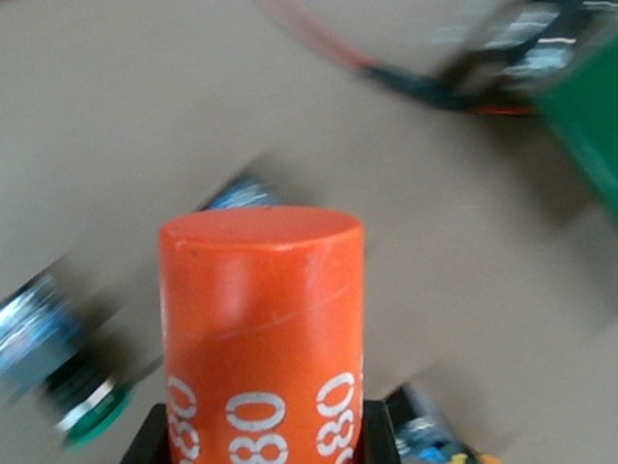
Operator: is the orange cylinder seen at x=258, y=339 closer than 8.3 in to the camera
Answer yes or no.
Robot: Yes
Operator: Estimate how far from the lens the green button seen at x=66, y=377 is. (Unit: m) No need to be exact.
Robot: It's about 0.28 m away.
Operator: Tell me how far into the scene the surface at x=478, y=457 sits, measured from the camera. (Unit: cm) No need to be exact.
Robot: Estimated at 34 cm.
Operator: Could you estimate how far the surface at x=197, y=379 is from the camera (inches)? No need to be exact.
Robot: Somewhere near 5 in.
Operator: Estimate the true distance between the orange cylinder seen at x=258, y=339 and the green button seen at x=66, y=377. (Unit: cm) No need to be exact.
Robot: 21 cm or so.
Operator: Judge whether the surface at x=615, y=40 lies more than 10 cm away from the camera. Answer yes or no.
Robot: Yes
